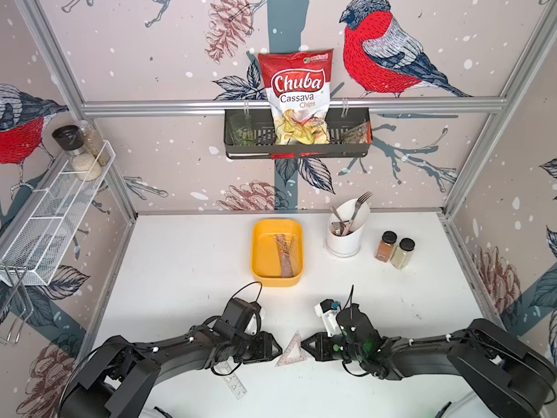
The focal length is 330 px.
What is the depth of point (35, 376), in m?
0.79
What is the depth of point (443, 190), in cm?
123.0
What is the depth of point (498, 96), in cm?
94.3
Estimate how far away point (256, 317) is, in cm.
73.7
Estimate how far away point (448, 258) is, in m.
1.10
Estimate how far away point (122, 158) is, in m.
1.11
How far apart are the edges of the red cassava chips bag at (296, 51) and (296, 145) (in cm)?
22.0
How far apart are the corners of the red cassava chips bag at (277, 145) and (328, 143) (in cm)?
13.8
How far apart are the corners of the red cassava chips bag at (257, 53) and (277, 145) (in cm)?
22.2
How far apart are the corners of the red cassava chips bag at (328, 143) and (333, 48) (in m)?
0.22
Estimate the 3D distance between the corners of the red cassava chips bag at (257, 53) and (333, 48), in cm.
18.4
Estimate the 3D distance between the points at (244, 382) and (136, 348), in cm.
41.9
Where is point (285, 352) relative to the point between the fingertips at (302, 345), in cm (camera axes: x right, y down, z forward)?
-4.4, 2.1, 0.8
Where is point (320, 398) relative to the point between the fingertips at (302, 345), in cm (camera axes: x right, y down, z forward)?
4.1, 11.2, -6.2
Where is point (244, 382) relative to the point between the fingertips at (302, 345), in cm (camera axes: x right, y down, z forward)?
-14.9, 8.1, -4.4
